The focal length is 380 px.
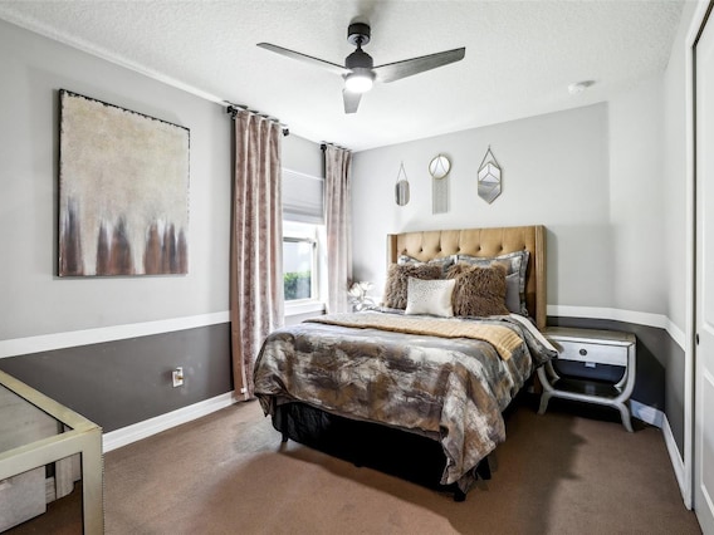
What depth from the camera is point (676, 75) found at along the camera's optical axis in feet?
7.80

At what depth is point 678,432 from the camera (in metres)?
2.30

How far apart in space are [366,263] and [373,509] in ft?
10.3

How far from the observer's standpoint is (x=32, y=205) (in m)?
2.30

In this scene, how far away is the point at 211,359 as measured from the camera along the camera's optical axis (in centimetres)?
330

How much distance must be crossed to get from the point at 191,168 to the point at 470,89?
237 centimetres

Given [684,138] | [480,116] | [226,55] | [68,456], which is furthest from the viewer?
[480,116]

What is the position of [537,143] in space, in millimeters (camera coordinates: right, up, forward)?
(1723, 1184, 3672)

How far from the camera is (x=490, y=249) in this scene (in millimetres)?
3777

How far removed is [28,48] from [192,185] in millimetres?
1235

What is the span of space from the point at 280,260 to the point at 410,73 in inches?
85.3

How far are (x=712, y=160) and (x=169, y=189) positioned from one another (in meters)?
3.24

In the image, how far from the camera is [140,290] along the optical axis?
2.82 meters

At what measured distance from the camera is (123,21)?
7.37 feet

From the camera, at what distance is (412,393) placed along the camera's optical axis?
2.06 meters

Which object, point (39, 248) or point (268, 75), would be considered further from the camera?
point (268, 75)

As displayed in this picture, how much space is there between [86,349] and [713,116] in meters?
3.60

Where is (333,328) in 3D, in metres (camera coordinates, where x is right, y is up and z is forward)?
(-0.16, -0.43, 2.69)

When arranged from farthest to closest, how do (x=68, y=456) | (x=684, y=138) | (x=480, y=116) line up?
1. (x=480, y=116)
2. (x=684, y=138)
3. (x=68, y=456)

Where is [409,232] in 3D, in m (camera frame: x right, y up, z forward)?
(0.60, 0.40, 4.39)

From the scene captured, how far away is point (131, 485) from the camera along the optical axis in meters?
2.18

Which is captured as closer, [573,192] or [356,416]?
[356,416]

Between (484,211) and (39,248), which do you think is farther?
(484,211)
